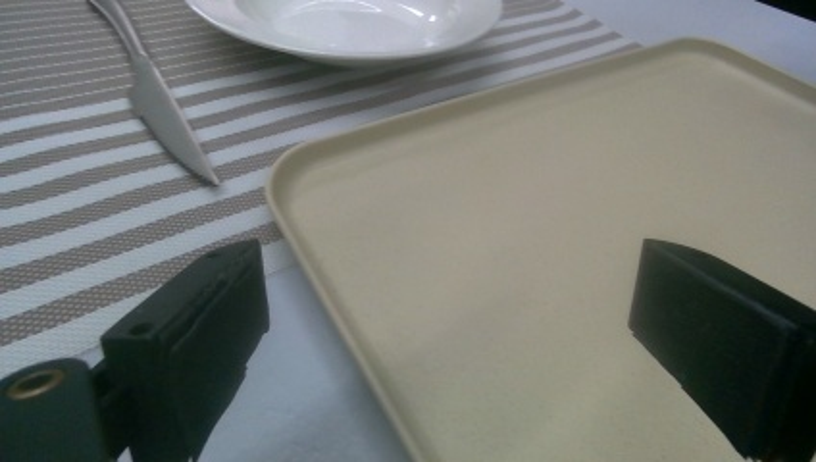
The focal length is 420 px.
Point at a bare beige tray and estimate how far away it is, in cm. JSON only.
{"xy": [468, 214], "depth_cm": 19.7}
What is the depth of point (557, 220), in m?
0.201
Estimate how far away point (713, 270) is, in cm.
7.7
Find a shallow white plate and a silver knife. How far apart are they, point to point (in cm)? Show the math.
Shallow white plate: at (347, 33), depth ≈ 29.6 cm
Silver knife: at (156, 108), depth ≈ 22.4 cm
Difference across the image ≈ 11.9 cm
Depth difference = 29.6 - 22.4 = 7.2 cm
Distance = √(difference across the image² + depth difference²) = √(11.9² + 7.2²) = 13.9 cm
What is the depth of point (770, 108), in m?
0.303
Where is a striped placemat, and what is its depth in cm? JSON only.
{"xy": [112, 218], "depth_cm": 17.4}
